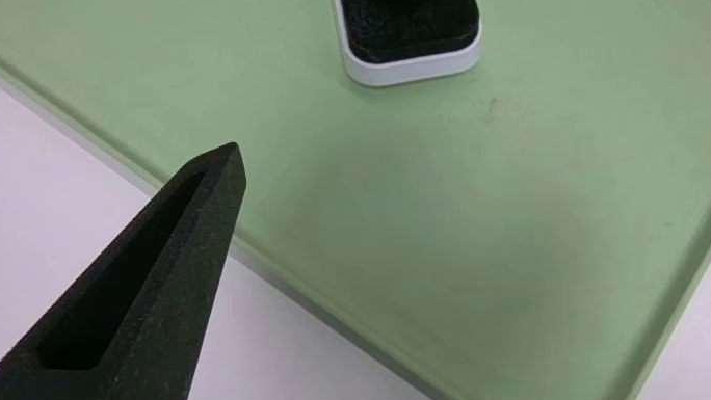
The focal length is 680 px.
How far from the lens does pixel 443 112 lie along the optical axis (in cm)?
29.0

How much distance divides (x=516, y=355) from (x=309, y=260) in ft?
0.29

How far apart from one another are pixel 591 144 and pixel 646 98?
3.5cm

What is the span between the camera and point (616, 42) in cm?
29.5

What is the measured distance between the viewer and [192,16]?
0.32 meters

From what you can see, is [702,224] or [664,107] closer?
[702,224]

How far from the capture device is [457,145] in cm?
28.4

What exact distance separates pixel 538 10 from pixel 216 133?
156mm

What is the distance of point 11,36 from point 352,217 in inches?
7.02

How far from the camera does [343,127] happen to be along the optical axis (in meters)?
0.29

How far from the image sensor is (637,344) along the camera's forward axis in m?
0.25

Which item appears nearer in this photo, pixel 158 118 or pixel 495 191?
pixel 495 191

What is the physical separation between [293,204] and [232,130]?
1.73 inches

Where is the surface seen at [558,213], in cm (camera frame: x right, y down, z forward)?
(8.4, 0.6, 26.9)

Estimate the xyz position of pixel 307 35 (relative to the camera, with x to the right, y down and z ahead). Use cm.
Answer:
(-2.1, -7.4, 31.0)

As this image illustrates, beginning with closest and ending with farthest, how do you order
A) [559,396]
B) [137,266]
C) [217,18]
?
[137,266], [559,396], [217,18]

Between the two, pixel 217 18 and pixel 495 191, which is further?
pixel 217 18

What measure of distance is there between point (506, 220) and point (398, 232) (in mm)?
44

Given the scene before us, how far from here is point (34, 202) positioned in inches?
11.57

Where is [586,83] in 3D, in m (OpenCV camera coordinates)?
(0.103, -0.052, 0.289)

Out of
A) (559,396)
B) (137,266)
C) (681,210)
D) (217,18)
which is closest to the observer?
(137,266)

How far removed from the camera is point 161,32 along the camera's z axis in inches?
12.47

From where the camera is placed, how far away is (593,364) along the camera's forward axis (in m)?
0.25
